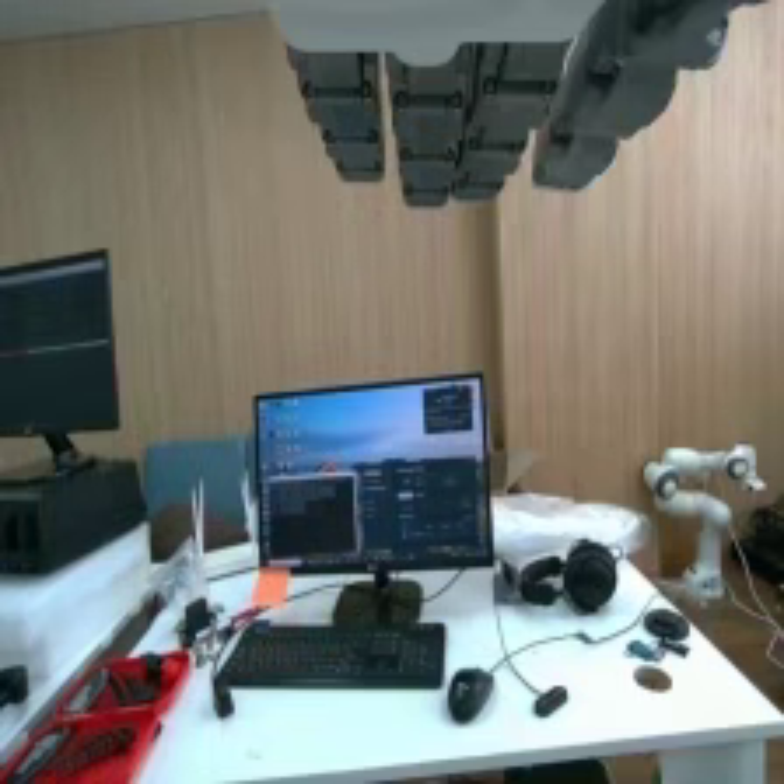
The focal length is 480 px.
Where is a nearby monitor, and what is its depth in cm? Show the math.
Position in the image: (376, 477)
Edges: (261, 506), (488, 494)
Apparent span = √((488 - 261)² + (506 - 494)²) = 227 px
Real span ≈ 53.1 cm
Distance = focal length × real span / apparent span = 480 × 53.1 / 227 = 112.3 cm
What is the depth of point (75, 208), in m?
2.750
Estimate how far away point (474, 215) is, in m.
2.791
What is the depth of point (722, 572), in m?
2.795
